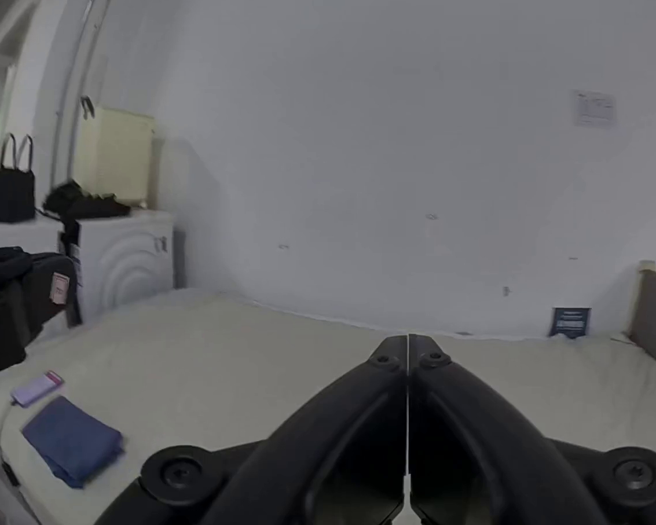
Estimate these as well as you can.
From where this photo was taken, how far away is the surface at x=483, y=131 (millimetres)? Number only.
1126
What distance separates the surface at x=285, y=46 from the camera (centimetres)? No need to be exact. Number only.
137
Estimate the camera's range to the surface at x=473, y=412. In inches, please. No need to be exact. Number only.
3
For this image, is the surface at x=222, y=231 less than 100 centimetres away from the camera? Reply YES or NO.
NO.
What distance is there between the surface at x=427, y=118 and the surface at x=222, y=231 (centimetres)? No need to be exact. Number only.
113
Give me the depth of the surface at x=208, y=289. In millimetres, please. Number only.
1626
